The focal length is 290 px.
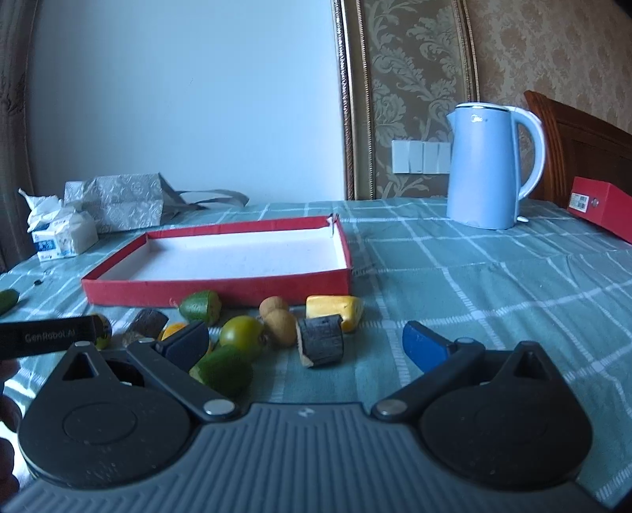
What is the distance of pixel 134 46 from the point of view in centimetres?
67.6

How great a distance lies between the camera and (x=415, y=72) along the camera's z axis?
64.8cm

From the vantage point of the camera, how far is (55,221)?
44.1cm

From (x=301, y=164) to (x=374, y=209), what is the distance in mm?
295

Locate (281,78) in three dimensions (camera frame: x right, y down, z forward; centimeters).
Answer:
(-6.7, -48.5, 72.5)

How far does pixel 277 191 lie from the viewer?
840 millimetres

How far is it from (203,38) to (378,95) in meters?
0.55

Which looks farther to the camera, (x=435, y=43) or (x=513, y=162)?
(x=435, y=43)

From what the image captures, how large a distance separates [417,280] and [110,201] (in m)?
0.63

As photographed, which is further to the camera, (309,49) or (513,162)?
(309,49)

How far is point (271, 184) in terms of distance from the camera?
32.83 inches

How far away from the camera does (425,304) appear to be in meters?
0.27

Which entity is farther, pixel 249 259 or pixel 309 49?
pixel 309 49

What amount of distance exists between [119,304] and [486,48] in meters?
1.11

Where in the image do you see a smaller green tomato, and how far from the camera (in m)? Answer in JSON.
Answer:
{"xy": [241, 337], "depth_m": 0.204}

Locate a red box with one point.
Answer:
(602, 206)

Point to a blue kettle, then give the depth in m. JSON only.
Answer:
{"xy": [488, 165], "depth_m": 0.439}

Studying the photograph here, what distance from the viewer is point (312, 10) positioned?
0.64 m

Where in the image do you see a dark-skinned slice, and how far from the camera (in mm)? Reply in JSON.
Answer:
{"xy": [321, 345], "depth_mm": 195}

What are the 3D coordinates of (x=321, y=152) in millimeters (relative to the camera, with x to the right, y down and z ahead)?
(46, -278, 794)

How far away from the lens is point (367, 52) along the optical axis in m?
0.63
